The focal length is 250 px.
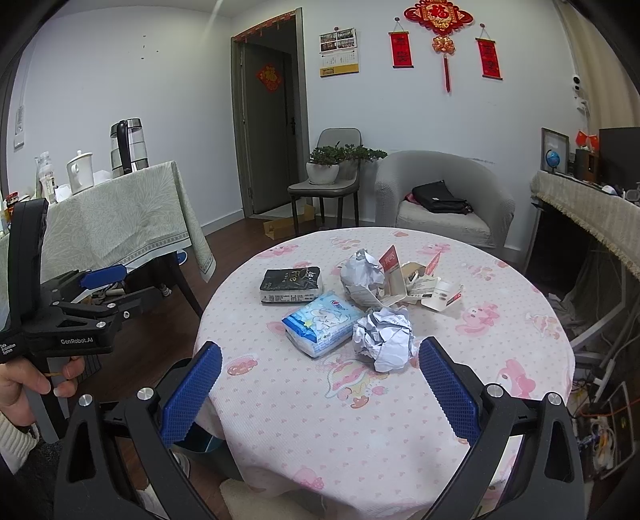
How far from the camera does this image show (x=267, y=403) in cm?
17.6

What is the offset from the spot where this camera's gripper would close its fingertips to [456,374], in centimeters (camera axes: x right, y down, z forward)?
(5.0, 0.2, -5.4)

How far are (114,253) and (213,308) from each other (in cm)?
51.8

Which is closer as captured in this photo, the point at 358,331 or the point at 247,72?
the point at 358,331

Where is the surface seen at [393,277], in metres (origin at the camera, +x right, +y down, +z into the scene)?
(0.075, 0.008, 0.241)

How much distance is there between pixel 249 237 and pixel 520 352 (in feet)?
6.634

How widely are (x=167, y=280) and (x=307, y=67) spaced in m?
1.897

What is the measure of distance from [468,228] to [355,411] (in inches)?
42.90

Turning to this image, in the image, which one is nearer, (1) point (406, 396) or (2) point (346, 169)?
(1) point (406, 396)

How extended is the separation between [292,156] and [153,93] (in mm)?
1889

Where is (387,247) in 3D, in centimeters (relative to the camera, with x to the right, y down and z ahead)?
(12.4, -4.0, 43.1)

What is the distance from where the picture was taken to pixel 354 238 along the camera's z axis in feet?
1.534

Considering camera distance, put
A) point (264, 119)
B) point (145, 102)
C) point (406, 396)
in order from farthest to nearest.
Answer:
point (264, 119) > point (145, 102) > point (406, 396)

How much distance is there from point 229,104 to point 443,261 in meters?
2.504

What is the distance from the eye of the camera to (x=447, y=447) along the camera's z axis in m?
0.125

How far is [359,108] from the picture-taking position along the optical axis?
1.493 meters

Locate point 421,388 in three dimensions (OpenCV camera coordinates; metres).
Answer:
(0.086, 0.101, 0.177)

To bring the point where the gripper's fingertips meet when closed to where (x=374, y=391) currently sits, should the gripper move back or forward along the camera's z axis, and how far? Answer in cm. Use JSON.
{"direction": "forward", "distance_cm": 5.2}

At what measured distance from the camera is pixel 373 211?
1813 mm

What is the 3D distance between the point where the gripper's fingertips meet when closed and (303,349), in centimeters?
10.2

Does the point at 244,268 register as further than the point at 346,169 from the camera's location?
No

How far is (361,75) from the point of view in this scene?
4.446 ft

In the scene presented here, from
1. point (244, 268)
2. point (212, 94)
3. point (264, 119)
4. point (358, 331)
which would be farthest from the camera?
point (264, 119)

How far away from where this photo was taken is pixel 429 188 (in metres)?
1.339

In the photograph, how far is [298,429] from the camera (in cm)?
15.5

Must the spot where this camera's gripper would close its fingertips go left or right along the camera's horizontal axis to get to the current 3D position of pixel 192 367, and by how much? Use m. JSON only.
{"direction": "left", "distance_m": 0.051}

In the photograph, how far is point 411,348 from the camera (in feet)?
0.659
